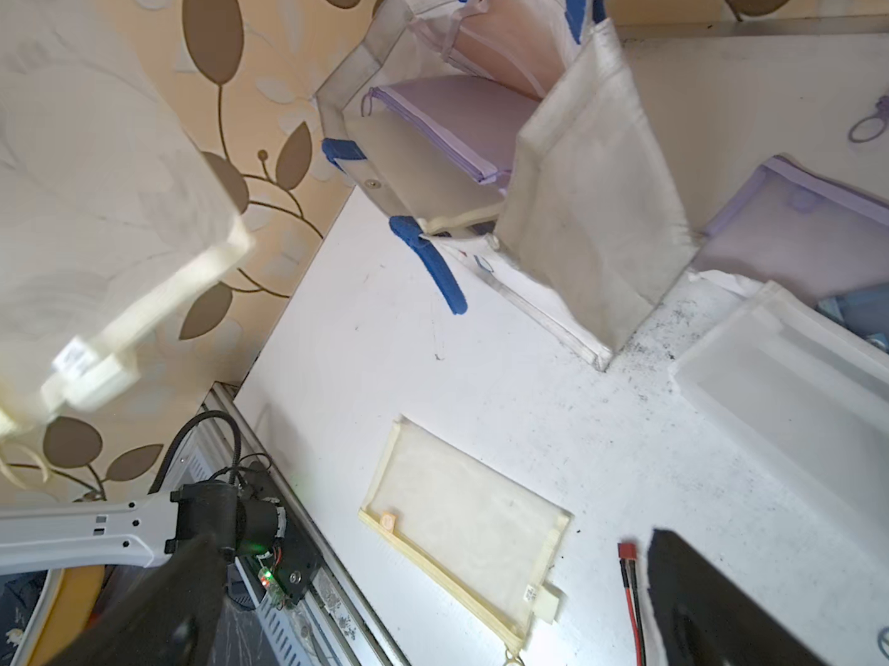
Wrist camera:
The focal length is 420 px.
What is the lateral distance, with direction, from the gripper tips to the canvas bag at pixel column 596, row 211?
Right by 12.4 cm.
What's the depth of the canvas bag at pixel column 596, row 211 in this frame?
31.6 cm.
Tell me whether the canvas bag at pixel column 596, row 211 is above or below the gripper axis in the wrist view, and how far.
Up by 1.5 cm.
